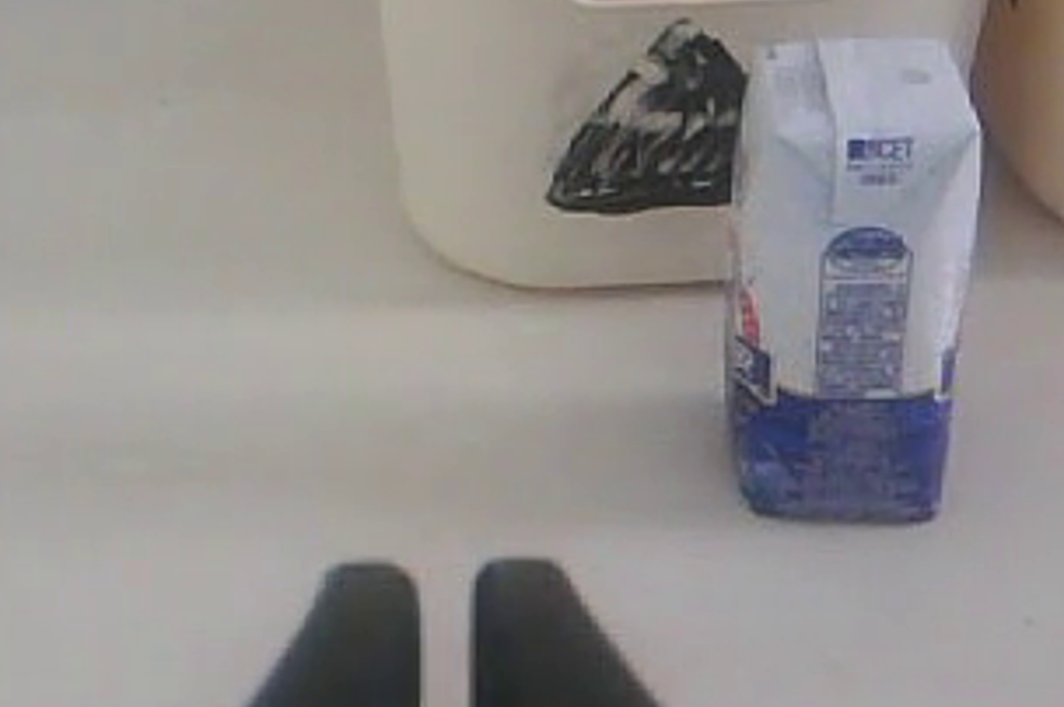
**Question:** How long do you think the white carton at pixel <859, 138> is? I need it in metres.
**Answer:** Best guess, 0.108 m.

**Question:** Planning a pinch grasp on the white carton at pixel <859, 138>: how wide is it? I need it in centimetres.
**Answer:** My estimate is 4.9 cm.

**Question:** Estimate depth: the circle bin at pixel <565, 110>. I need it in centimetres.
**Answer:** Looks like 44.7 cm.

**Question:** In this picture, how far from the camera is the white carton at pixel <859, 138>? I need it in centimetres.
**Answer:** It's roughly 34.6 cm from the lens.

